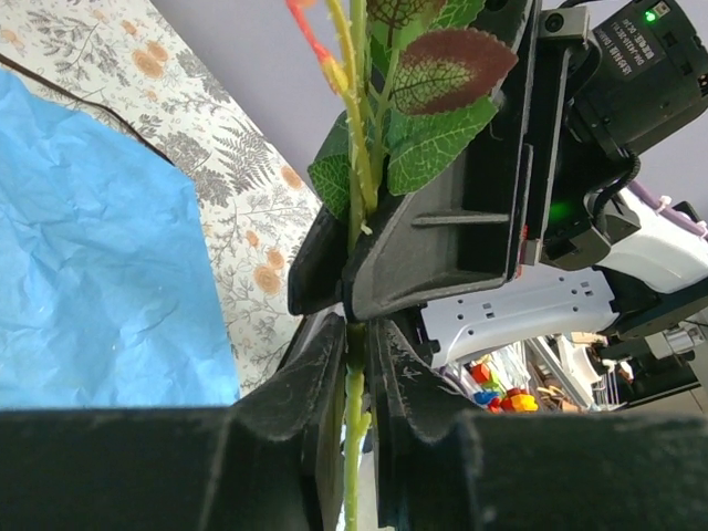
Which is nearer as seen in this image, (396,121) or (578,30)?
(396,121)

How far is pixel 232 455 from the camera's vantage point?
39mm

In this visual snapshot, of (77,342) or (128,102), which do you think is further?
(128,102)

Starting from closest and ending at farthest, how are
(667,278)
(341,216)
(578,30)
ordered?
(341,216) → (578,30) → (667,278)

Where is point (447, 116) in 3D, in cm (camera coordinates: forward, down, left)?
(11.4, -3.6, -2.2)

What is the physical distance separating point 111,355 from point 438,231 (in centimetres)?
29.7

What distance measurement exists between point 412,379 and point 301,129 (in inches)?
27.17

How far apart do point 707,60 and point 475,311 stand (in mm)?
309

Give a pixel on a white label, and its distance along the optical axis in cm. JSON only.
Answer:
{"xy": [633, 50], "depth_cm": 20.2}

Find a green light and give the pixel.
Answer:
(649, 17)

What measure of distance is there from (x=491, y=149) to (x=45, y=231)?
35.2 cm

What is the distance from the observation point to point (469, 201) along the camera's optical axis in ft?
0.547

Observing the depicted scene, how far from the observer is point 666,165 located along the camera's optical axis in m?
0.673

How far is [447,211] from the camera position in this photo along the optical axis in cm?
15.5

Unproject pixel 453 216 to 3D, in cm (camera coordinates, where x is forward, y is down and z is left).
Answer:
(14.8, -1.5, -3.1)

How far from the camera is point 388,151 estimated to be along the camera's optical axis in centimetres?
12.3

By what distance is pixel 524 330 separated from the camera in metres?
0.466

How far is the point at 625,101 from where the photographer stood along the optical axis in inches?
8.17

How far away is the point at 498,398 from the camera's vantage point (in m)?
0.854
